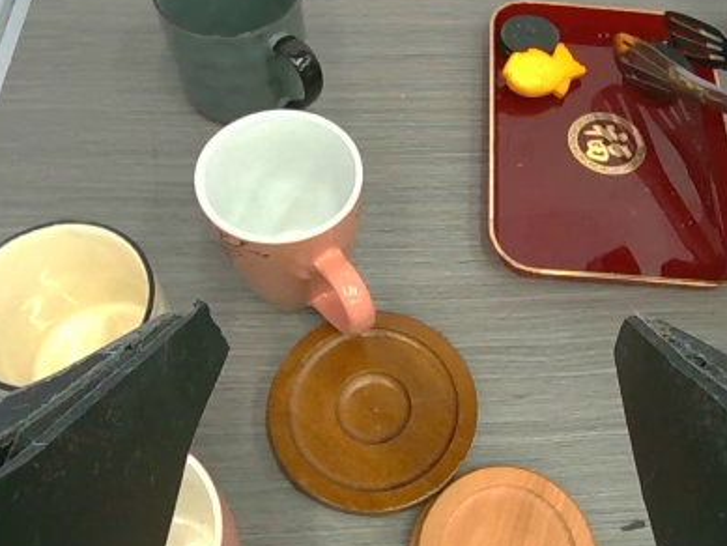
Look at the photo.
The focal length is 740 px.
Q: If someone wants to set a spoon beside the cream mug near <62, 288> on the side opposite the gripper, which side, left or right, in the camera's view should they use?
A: Left
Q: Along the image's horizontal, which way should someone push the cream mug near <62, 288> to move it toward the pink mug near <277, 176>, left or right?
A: Right
